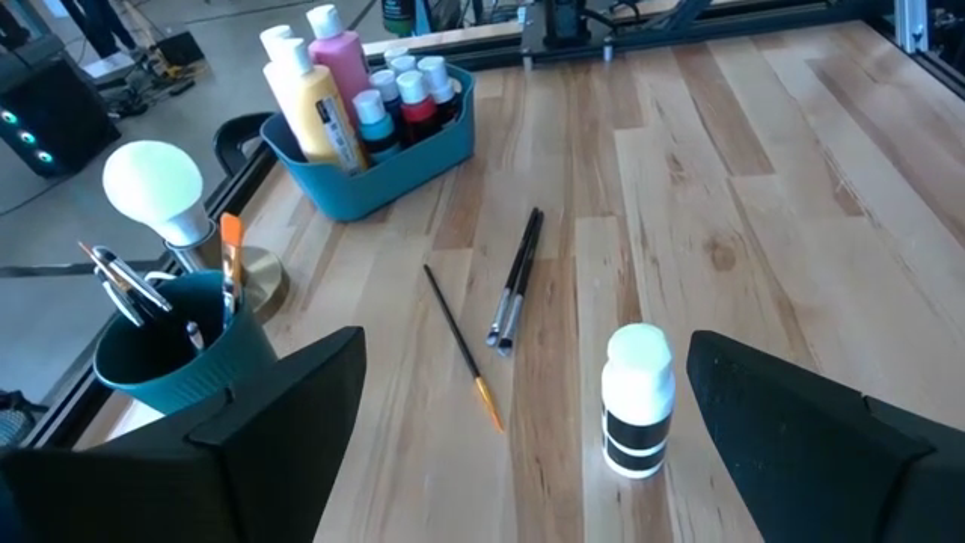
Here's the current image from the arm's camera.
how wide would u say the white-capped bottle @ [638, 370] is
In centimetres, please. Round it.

~3 centimeters

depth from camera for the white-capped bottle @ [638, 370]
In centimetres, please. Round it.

~20 centimeters

